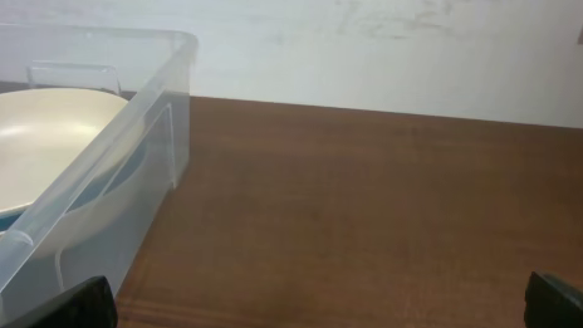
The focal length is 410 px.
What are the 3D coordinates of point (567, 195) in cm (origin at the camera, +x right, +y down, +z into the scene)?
(30.9, 3.5, 44.0)

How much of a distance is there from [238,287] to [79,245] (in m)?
0.124

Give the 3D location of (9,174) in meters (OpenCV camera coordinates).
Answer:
(-0.259, 0.009, 0.385)

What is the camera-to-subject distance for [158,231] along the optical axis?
1.209ft

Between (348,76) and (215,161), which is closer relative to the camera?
(215,161)

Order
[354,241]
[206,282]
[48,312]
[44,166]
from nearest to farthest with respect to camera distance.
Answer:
[48,312], [206,282], [354,241], [44,166]

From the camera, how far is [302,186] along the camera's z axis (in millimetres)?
436

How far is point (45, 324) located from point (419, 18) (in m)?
0.561

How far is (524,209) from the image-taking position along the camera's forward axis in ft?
1.359

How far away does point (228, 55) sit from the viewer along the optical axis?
597 millimetres

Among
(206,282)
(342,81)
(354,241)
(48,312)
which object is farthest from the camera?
(342,81)

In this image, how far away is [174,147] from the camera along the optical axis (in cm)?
40.1

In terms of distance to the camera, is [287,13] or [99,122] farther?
[287,13]

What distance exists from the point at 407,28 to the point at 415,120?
5.22 inches

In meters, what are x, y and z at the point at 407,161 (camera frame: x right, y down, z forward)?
(0.141, -0.003, 0.489)

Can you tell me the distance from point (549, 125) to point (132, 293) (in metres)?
0.607

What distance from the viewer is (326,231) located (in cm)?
37.5

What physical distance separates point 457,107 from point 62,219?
1.814ft

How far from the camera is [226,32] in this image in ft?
1.903

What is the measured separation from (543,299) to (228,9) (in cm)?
55.4

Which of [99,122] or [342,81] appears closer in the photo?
[99,122]

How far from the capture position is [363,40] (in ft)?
1.850

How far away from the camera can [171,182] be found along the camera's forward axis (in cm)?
41.7
